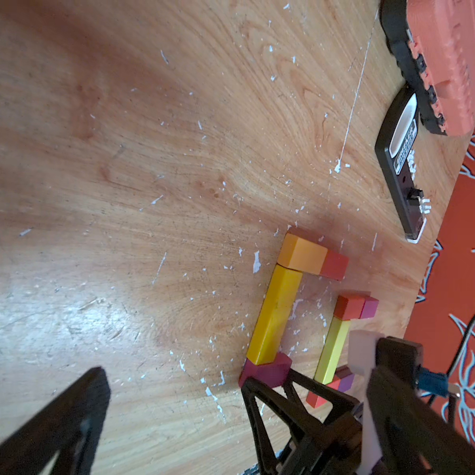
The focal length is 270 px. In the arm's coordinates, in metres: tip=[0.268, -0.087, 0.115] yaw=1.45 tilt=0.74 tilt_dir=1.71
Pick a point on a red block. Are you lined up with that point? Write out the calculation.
Red block: pixel (270, 373)
Where the gripper would land if it went straight down: (132, 280)
Gap right in the picture ≈ 0.120 m
Gap up in the picture ≈ -0.134 m
Picture right, in the arm's axes = (cos(yaw), sin(yaw)) = (cos(1.45), sin(1.45)) = (0.121, 0.993)
Picture up, in the arm's axes = (-sin(yaw), cos(yaw)) = (-0.993, 0.121)
Move = gap right * picture right + gap up * picture up = 0.120 * (0.121, 0.993) + (-0.134) * (-0.993, 0.121) = (0.148, 0.103) m
New position = tip + move = (0.268, -0.087) + (0.148, 0.103) = (0.416, 0.016) m
Length of the move = sqrt(0.148^2 + 0.103^2) = 0.180 m
Lined up (within 0.02 m)? 0.180 >= 0.02, so no
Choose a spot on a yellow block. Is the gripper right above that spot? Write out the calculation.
Yellow block: pixel (286, 279)
Where the gripper would land if it went straight down: (132, 280)
Gap right in the picture ≈ 0.138 m
Gap up in the picture ≈ -0.041 m
Picture right, in the arm's axes = (cos(yaw), sin(yaw)) = (cos(1.45), sin(1.45)) = (0.121, 0.993)
Picture up, in the arm's axes = (-sin(yaw), cos(yaw)) = (-0.993, 0.121)
Move = gap right * picture right + gap up * picture up = 0.138 * (0.121, 0.993) + (-0.041) * (-0.993, 0.121) = (0.057, 0.132) m
New position = tip + move = (0.268, -0.087) + (0.057, 0.132) = (0.325, 0.045) m
Length of the move = sqrt(0.057^2 + 0.132^2) = 0.144 m
Lined up (within 0.02 m)? 0.144 >= 0.02, so no
